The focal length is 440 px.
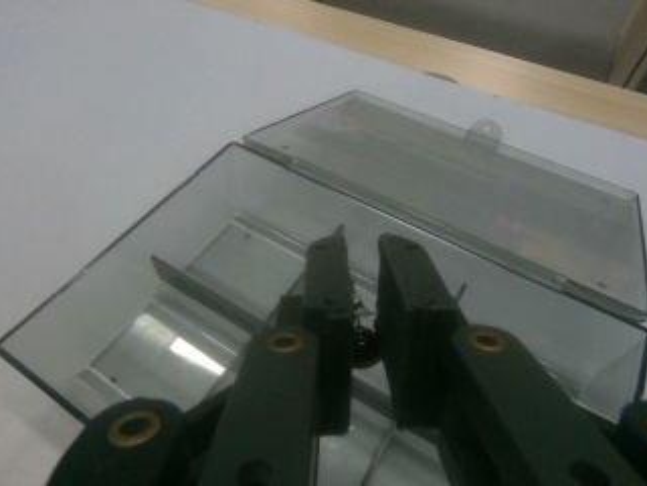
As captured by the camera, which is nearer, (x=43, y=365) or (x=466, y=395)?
(x=466, y=395)

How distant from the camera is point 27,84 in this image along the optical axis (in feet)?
0.989

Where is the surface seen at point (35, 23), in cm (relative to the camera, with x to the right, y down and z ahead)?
(-23.2, -17.7, 35.1)

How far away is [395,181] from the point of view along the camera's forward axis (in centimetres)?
24.2

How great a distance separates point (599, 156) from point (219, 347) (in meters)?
0.253

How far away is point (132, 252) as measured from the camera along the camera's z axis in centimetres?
17.4

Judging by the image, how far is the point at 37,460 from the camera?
161 mm

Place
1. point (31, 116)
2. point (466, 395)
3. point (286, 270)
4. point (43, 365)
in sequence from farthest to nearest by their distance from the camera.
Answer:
point (31, 116) > point (286, 270) > point (43, 365) > point (466, 395)

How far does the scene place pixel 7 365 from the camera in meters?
0.182

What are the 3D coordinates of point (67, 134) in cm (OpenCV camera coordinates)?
(-15.8, -6.7, 27.1)

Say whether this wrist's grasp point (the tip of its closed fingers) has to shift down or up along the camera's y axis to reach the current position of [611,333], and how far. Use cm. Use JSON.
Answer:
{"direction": "down", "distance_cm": 2.6}

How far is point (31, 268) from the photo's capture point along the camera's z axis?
21.2 centimetres

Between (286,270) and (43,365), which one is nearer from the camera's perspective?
(43,365)

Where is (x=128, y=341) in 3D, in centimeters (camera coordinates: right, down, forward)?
(-8.4, 4.2, 18.8)

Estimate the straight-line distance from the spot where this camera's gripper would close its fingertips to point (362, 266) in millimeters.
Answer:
97

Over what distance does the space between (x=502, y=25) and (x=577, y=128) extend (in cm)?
160.8

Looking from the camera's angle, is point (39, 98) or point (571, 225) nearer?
point (571, 225)

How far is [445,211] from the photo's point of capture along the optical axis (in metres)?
0.234

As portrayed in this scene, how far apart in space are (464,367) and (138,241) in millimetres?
145

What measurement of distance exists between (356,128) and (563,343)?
159mm

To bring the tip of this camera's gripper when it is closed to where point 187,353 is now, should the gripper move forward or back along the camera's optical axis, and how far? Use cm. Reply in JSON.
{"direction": "forward", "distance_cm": 7.3}

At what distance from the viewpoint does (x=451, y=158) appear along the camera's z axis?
0.262 metres

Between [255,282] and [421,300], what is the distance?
140mm

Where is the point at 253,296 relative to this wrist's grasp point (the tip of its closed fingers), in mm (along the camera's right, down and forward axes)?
(-41, 18, 90)

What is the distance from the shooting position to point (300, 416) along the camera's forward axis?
55 millimetres

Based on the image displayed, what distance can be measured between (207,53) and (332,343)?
0.313 metres

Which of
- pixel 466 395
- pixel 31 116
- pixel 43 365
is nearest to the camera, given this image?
pixel 466 395
